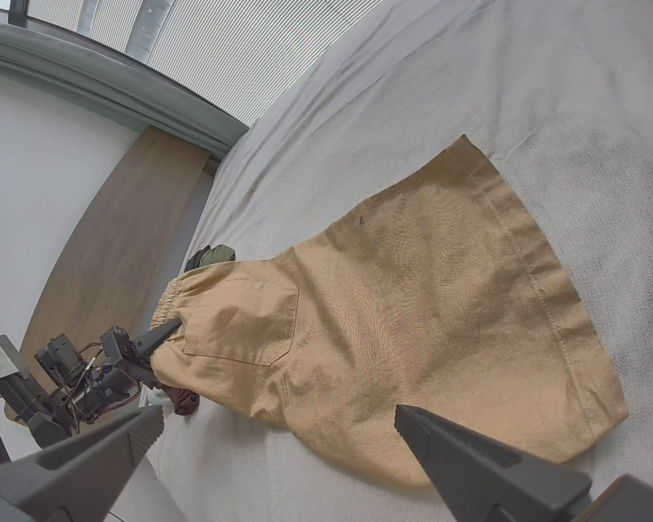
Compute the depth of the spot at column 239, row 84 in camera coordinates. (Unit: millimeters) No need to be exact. 1067
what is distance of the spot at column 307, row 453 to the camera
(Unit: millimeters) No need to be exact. 202
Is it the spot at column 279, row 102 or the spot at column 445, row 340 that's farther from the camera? spot at column 279, row 102
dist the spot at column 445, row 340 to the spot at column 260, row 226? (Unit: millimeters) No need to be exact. 417
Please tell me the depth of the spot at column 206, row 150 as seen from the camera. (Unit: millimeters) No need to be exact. 1270
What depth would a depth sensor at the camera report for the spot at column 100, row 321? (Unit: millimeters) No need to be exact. 657
